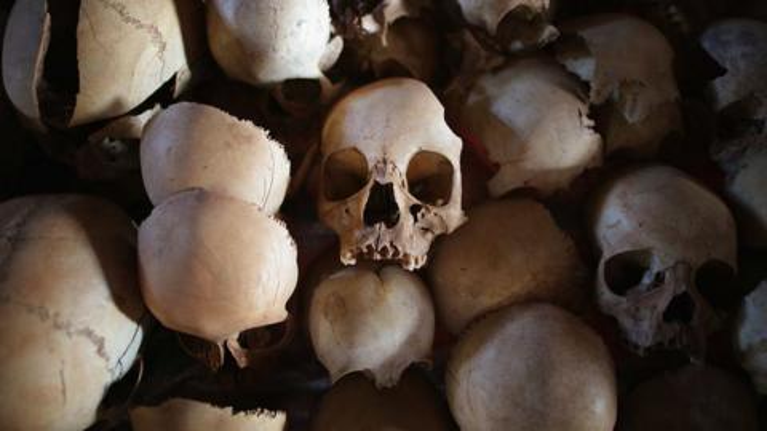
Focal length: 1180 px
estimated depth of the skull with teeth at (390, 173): 927 millimetres.
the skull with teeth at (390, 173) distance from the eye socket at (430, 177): 73 millimetres.
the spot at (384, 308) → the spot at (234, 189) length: 152 millimetres.
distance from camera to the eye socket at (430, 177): 991 millimetres.
